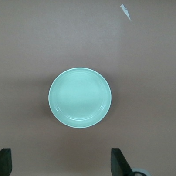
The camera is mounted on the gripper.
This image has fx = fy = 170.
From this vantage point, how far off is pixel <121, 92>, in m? around 0.569 meters
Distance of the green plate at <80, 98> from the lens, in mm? around 552 millimeters
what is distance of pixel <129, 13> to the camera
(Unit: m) around 0.522 meters
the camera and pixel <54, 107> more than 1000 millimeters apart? no
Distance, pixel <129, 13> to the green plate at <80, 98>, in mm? around 300 millimeters
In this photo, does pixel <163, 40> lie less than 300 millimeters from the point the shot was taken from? no
